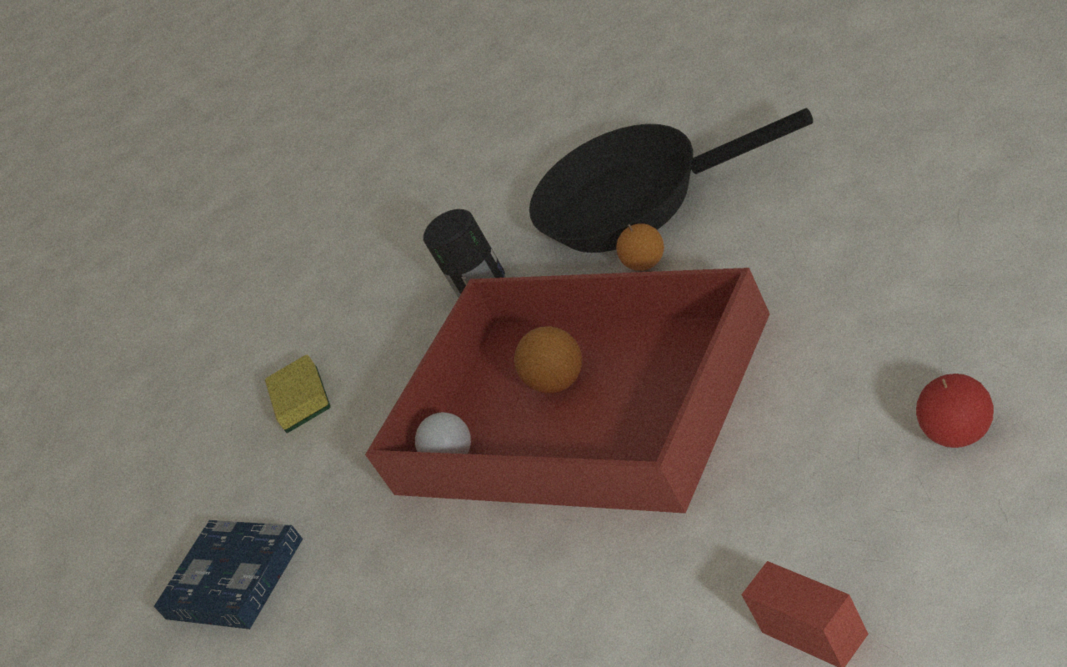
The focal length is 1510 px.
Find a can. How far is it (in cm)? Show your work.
Position in the image: (461, 249)
Endpoints: (440, 215), (477, 278)
Apparent span = sqrt((477 - 440)^2 + (278 - 215)^2) = 73 px
Physical span ≈ 9.7 cm
Depth = focal length * physical span / apparent span = 1510 * 9.7 / 73 = 200.6 cm
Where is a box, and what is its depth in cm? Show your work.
Position in the image: (228, 574)
Endpoints: (198, 623), (258, 523)
Apparent span = sqrt((258 - 198)^2 + (623 - 523)^2) = 117 px
Physical span ≈ 13.9 cm
Depth = focal length * physical span / apparent span = 1510 * 13.9 / 117 = 179.4 cm
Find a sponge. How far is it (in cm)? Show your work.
Position in the image: (297, 393)
Endpoints: (272, 408), (320, 379)
Apparent span = sqrt((320 - 272)^2 + (408 - 379)^2) = 56 px
Physical span ≈ 7.5 cm
Depth = focal length * physical span / apparent span = 1510 * 7.5 / 56 = 202.2 cm
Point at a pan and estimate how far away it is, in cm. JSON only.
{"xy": [631, 180], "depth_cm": 209.6}
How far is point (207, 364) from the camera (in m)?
2.225
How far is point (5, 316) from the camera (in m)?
2.626
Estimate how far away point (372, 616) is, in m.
1.688
